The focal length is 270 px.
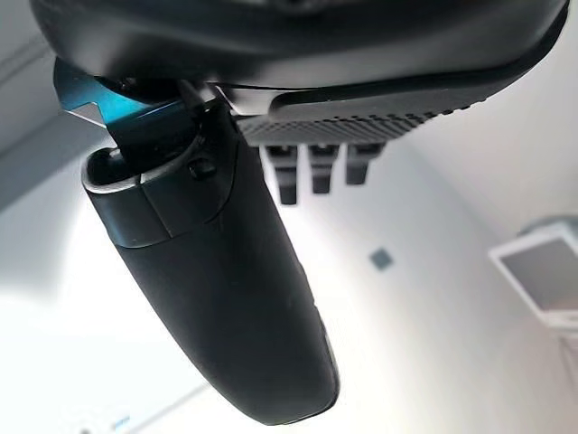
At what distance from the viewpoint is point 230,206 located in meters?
0.067

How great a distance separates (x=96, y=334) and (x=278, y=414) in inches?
55.77

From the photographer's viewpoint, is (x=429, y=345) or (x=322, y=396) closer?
(x=322, y=396)

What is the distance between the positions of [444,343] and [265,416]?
128.7cm

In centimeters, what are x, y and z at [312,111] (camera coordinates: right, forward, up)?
(0.6, 6.9, 2.9)

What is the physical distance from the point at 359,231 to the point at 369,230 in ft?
0.150

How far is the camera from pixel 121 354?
1149mm

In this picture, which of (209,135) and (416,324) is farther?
(416,324)

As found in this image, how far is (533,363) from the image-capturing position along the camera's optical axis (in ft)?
3.457

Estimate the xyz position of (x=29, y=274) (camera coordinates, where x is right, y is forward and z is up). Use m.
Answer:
(-1.184, 1.242, -0.220)

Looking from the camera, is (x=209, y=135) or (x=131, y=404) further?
(x=131, y=404)

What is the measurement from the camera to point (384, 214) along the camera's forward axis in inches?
51.03

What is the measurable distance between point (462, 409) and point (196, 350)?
1372mm

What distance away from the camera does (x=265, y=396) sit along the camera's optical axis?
0.282ft

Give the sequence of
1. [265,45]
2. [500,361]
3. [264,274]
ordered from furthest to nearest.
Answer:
[500,361]
[264,274]
[265,45]

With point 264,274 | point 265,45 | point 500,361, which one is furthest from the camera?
point 500,361

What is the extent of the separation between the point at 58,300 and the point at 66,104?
1554 mm

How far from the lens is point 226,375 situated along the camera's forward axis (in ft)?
0.262

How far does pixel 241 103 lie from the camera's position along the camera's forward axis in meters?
0.066

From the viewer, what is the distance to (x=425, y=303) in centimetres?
117.1

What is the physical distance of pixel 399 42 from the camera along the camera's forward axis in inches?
1.96

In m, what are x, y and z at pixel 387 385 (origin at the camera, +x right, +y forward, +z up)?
(0.405, 1.116, -0.649)

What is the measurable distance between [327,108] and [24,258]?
5.658 feet
